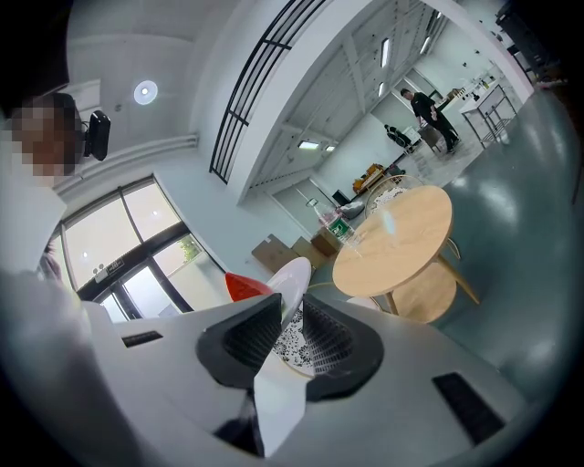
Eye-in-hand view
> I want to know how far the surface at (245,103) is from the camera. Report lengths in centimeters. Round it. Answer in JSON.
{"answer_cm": 191}
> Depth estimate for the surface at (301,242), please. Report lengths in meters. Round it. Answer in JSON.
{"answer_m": 3.53}
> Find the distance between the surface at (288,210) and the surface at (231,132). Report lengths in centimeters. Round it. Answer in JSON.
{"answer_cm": 258}
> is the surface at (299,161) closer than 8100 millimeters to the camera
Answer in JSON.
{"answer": true}
